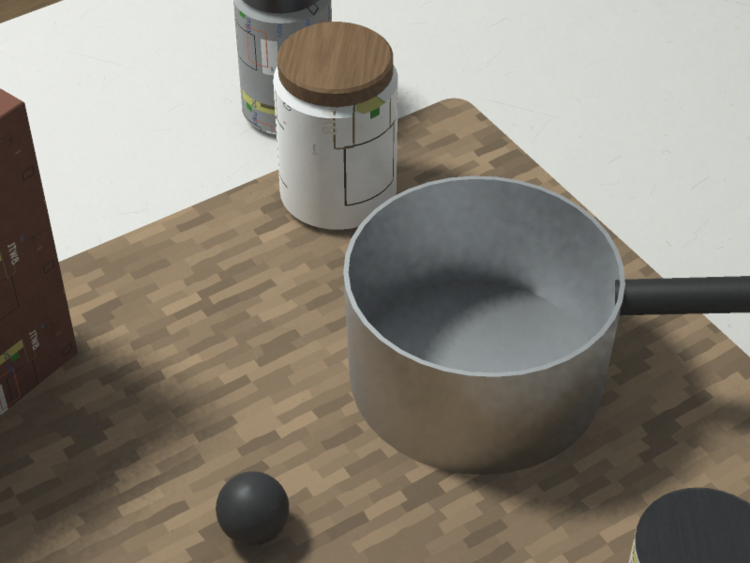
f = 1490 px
1. Ranking the ball located at (252,508) and the pot located at (493,312) by distance from the camera, which comes out farther?
the pot
2. Which is nearest the camera out of the spot at pixel (412,363) and the jar located at (336,124)?
the spot at pixel (412,363)
3. How far away does the spot at pixel (312,3) sit from the point where this was shot?
roughly 1058 mm
4. How far away does the spot at pixel (308,206) sit from the point where this was shot?
roughly 1048 mm
